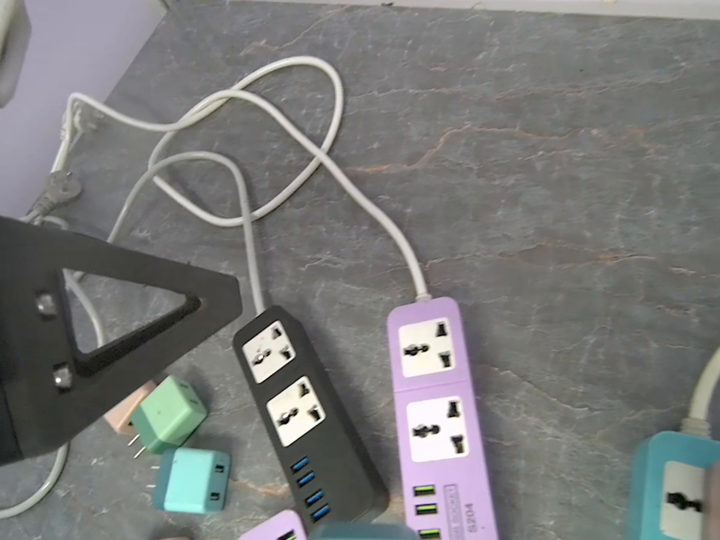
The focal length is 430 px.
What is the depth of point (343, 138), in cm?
41.1
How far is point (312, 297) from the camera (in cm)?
35.9
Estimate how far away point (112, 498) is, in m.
0.356
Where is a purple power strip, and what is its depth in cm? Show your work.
Location: (448, 500)
Edge pixels: (400, 452), (481, 438)
Apparent size = sqrt((481 - 400)^2 + (452 - 438)^2) = 82 px
Real size ≈ 4.8 cm
Depth = focal length * real size / apparent size = 430 * 4.8 / 82 = 25.2 cm
